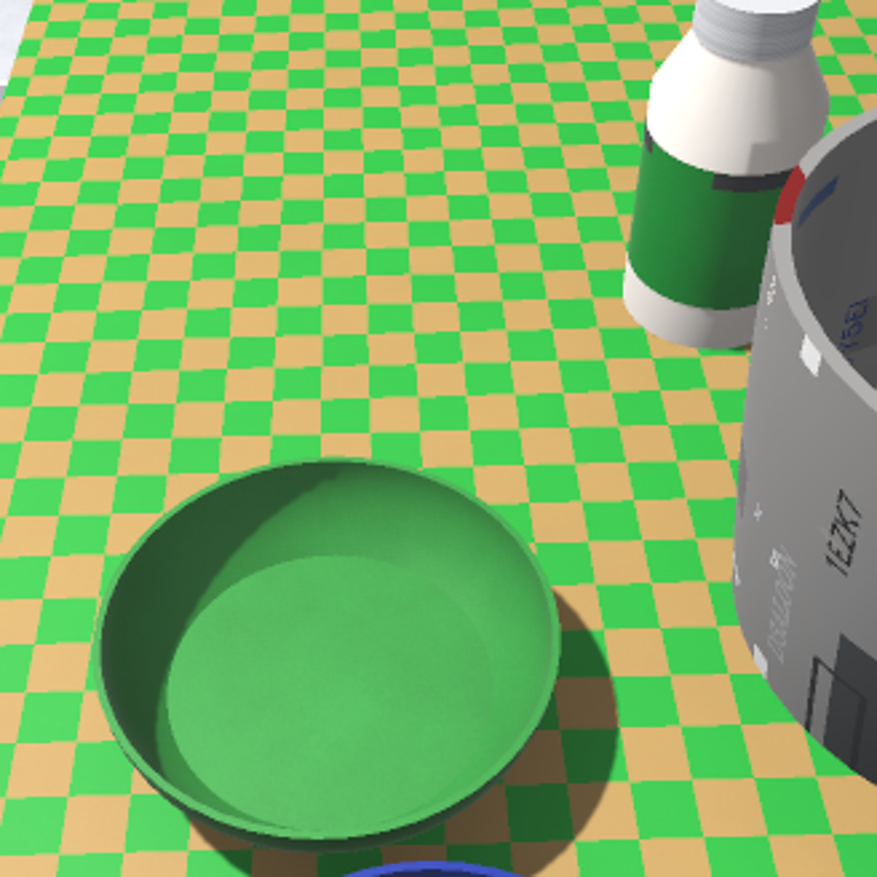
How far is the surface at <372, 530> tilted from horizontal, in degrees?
49
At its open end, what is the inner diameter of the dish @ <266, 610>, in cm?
9.8
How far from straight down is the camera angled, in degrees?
44
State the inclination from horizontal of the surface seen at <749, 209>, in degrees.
90
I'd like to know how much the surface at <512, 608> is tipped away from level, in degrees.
56
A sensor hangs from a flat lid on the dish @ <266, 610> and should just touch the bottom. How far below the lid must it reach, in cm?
2.1
